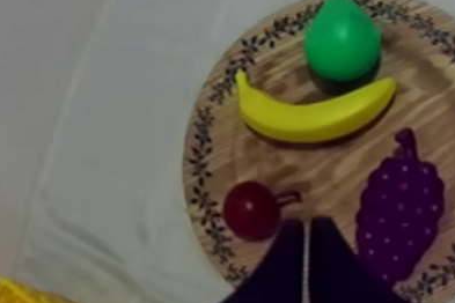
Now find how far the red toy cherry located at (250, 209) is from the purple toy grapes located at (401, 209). 12.9 cm or so.
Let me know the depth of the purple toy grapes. The camera is 33.4 cm from the purple toy grapes.
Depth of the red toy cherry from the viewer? That's 38.2 cm.
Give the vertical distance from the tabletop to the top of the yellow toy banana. Its top is 3.9 cm up.
